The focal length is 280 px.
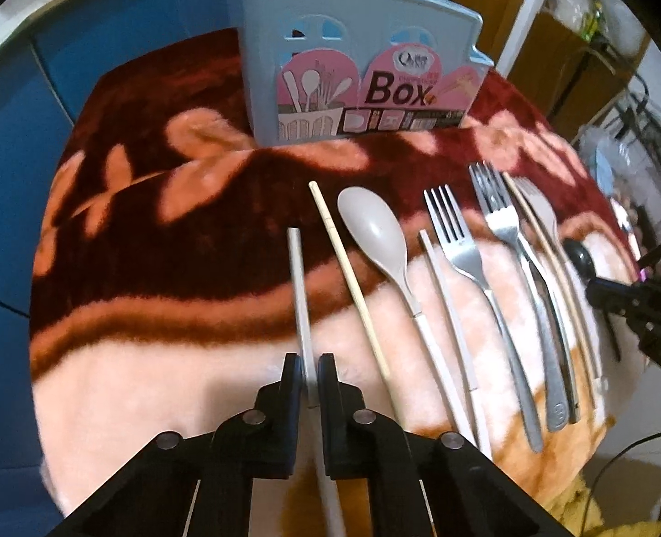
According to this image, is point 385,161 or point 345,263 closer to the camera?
point 345,263

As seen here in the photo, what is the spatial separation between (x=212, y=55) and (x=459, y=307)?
354mm

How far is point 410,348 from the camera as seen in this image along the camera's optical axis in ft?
0.417

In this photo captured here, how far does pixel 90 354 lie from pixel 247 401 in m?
0.096

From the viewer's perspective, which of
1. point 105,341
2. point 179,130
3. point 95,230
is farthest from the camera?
point 179,130

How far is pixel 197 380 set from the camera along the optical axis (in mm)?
112

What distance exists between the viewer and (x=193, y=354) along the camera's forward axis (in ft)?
0.382

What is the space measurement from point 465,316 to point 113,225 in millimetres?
214

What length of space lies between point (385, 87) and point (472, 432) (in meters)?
0.205

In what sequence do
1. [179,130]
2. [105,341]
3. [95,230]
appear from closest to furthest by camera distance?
[105,341]
[95,230]
[179,130]

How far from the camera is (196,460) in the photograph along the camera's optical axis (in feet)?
0.190

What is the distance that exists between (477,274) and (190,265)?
15.7 cm

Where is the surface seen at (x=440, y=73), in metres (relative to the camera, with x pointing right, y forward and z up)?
(0.078, 0.151, 0.136)

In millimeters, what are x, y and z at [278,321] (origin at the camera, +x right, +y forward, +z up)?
(-24, 127, -24)

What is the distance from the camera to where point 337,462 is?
0.061 metres

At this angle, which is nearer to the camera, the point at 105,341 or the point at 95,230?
the point at 105,341

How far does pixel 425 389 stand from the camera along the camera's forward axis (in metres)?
0.119

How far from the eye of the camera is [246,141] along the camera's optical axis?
19.5cm

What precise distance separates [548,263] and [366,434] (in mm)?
176

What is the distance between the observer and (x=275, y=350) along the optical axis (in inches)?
4.79

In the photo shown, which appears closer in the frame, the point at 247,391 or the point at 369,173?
the point at 247,391

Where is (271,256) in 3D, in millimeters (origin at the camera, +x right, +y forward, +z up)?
(-29, 139, 6)

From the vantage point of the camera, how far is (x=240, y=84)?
20.7cm
